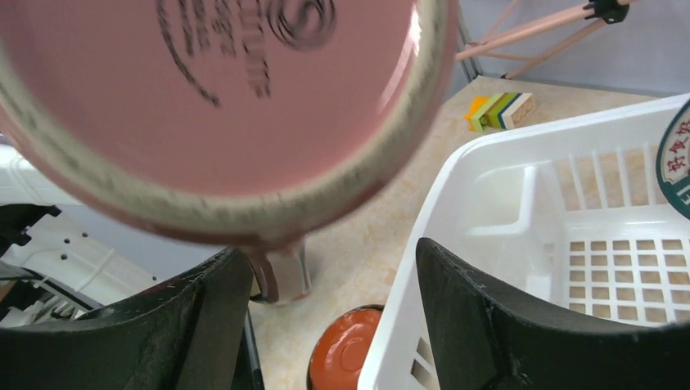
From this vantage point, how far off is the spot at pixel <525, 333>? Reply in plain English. Approximately 6 cm.
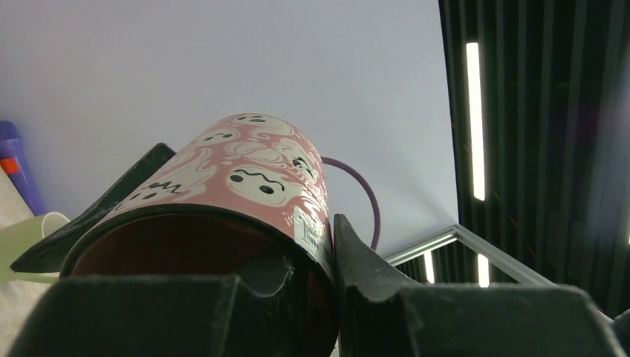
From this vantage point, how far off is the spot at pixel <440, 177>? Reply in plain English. Approximately 92 cm.
